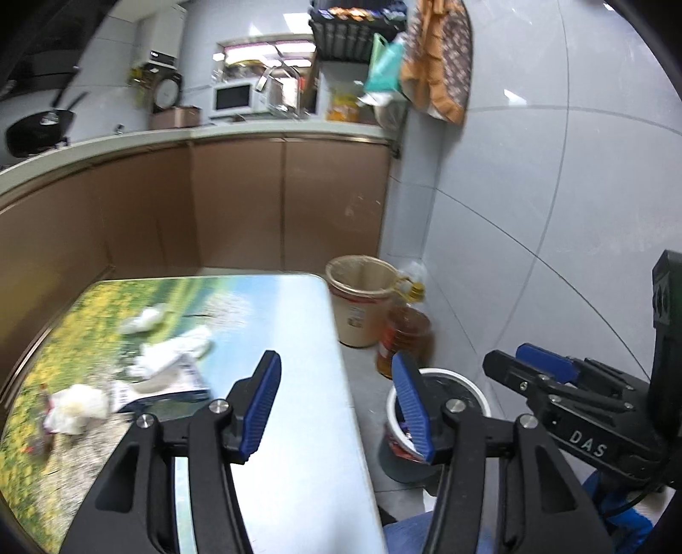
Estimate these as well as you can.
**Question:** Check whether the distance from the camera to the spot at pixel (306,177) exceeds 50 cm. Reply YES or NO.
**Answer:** YES

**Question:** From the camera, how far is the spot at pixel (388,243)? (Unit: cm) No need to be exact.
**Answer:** That's 106 cm.

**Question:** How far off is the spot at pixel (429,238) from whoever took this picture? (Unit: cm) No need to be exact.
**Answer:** About 96 cm.

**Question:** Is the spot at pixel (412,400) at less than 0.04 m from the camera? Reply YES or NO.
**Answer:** NO

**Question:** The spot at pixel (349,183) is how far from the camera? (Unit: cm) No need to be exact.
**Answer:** I'd say 105 cm.

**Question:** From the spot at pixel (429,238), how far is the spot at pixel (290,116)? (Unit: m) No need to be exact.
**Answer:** Roughly 1.05 m in a straight line.

